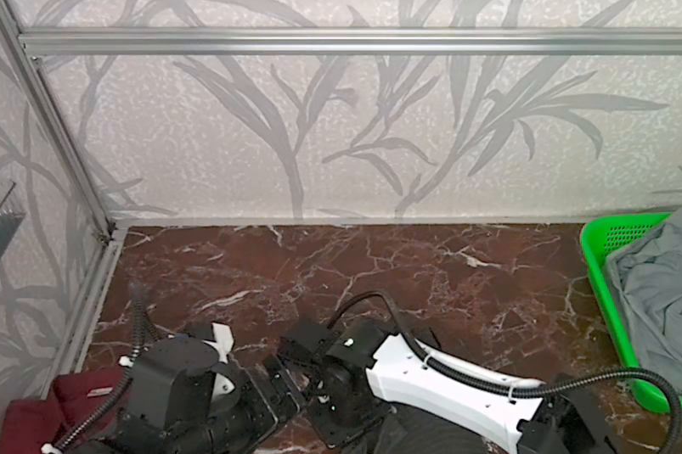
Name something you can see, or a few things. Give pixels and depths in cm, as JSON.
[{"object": "aluminium cage frame", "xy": [30, 47], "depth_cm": 96.3}]
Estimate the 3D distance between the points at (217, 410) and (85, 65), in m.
0.71
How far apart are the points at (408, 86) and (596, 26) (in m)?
0.31
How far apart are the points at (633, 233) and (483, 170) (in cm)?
29.9
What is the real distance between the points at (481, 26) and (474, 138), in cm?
21.9
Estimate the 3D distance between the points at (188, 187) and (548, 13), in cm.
72.4
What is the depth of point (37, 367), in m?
1.06
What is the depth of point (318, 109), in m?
1.10
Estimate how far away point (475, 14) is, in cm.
96.7
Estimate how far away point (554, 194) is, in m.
1.26
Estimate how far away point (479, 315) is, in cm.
111.1
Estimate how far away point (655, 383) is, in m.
0.55
